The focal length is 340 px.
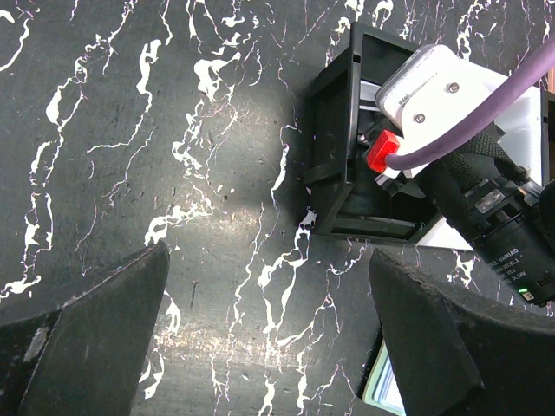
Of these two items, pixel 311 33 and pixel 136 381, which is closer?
pixel 136 381

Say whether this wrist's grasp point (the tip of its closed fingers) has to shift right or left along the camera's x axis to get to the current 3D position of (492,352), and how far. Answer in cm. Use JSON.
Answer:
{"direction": "right", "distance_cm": 4.5}

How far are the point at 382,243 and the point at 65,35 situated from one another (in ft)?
1.157

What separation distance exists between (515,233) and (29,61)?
0.366m

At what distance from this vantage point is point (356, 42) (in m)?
0.280

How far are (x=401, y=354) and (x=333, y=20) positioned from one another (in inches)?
14.37

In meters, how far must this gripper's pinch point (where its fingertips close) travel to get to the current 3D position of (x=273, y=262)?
0.176

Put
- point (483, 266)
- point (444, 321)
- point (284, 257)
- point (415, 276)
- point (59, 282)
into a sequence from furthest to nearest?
point (483, 266), point (284, 257), point (59, 282), point (415, 276), point (444, 321)

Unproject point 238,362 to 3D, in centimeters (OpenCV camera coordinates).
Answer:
(-2.9, 13.7, 30.4)

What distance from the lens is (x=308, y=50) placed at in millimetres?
355

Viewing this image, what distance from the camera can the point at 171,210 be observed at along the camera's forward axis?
0.293m

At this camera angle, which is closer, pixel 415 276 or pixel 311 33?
pixel 415 276

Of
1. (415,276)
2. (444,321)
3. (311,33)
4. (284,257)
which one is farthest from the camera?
(311,33)

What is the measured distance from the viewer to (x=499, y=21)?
0.470m

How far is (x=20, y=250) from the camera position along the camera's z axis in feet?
0.827

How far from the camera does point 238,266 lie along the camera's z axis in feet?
1.019

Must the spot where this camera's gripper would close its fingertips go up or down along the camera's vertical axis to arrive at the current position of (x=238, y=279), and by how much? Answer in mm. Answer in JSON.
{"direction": "down", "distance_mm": 44}

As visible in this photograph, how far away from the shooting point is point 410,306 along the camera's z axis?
0.104m

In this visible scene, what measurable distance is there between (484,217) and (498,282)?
279mm

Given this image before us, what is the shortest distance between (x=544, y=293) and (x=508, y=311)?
158 millimetres

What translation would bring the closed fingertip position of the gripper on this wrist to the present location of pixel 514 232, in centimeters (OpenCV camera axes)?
(14.7, -0.6, 5.2)

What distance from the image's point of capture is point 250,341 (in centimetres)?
30.9

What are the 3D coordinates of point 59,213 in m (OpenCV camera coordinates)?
(-0.165, 0.003, 0.263)

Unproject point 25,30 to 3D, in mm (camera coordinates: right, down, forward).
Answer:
(-193, -141, 264)

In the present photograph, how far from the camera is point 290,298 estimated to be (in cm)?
32.6

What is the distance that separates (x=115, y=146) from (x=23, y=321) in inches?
9.61

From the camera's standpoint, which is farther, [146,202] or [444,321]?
[146,202]
